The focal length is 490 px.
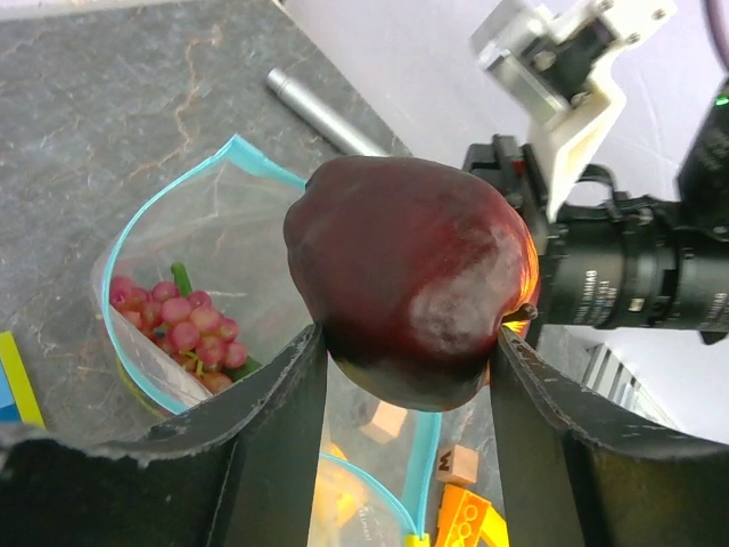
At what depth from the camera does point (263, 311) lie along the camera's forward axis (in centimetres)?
47.5

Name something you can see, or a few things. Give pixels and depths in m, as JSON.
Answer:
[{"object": "grapes", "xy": [182, 332], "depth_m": 0.322}, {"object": "dark maroon fruit", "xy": [410, 285], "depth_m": 0.125}]

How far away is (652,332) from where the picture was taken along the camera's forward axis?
26.26 inches

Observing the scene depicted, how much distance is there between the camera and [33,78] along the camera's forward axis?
0.471 metres

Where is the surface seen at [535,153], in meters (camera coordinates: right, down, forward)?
(0.067, -0.047, 0.187)

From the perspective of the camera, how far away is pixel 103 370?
0.388 m

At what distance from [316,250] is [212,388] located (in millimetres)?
227

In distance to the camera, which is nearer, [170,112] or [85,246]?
[85,246]

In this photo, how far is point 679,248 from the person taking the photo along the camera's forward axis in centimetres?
19.2

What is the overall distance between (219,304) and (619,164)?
489mm

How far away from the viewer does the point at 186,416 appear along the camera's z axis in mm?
85

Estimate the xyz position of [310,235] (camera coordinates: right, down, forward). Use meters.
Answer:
(-0.015, -0.011, 0.140)

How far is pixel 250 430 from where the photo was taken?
76mm

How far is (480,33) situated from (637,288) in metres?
0.120

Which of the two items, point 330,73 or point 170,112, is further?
point 330,73

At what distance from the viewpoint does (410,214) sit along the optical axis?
0.131 meters

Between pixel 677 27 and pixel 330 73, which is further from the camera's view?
pixel 330 73

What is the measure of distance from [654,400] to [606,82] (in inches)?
28.18
